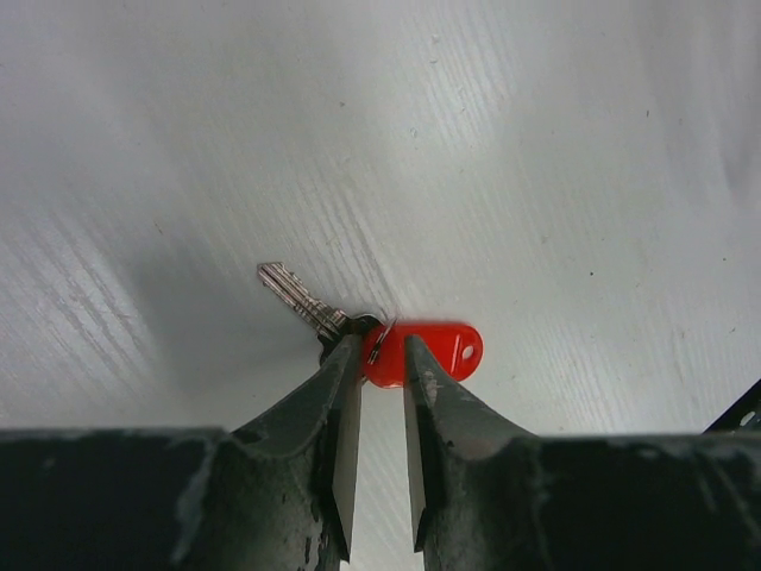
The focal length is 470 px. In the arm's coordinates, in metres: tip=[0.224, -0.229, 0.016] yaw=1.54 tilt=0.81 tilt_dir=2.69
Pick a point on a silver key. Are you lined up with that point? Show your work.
Silver key: pixel (326, 320)
Where the gripper would land if it went straight down: (374, 341)
Error right in the picture ≈ -0.016 m
Error up in the picture ≈ 0.009 m
Picture right, in the arm's axes = (cos(yaw), sin(yaw)) = (cos(1.54), sin(1.54)) = (0.031, 1.000)
Picture up, in the arm's axes = (-sin(yaw), cos(yaw)) = (-1.000, 0.031)
Move = error right × picture right + error up × picture up = -0.016 × (0.031, 1.000) + 0.009 × (-1.000, 0.031) = (-0.009, -0.016) m
New position = tip + move = (0.224, -0.229) + (-0.009, -0.016) = (0.215, -0.245) m
Distance to move = √((-0.009)² + (-0.016)²) = 0.018 m
Lined up (within 0.02 m)? 0.018 < 0.02, so yes
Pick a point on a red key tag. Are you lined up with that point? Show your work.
Red key tag: pixel (456, 344)
Where the gripper would land if it went straight down: (374, 341)
Error right in the picture ≈ 0.030 m
Error up in the picture ≈ -0.005 m
Picture right, in the arm's axes = (cos(yaw), sin(yaw)) = (cos(1.54), sin(1.54)) = (0.031, 1.000)
Picture up, in the arm's axes = (-sin(yaw), cos(yaw)) = (-1.000, 0.031)
Move = error right × picture right + error up × picture up = 0.030 × (0.031, 1.000) + (-0.005) × (-1.000, 0.031) = (0.006, 0.030) m
New position = tip + move = (0.224, -0.229) + (0.006, 0.030) = (0.230, -0.199) m
Distance to move = √(0.006² + 0.030²) = 0.031 m
Lined up (within 0.02 m)? 0.031 ≥ 0.02, so no
